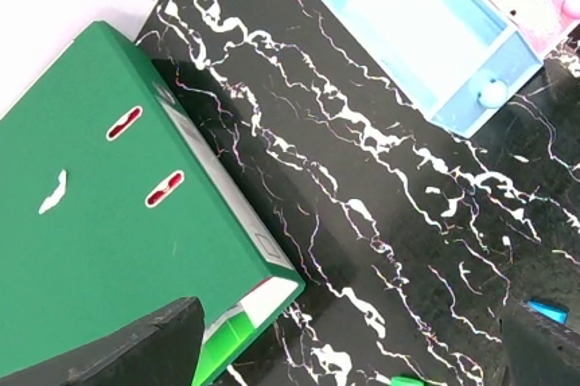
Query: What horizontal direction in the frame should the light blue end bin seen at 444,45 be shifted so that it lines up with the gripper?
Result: left
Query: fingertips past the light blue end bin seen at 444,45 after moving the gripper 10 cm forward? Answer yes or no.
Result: no
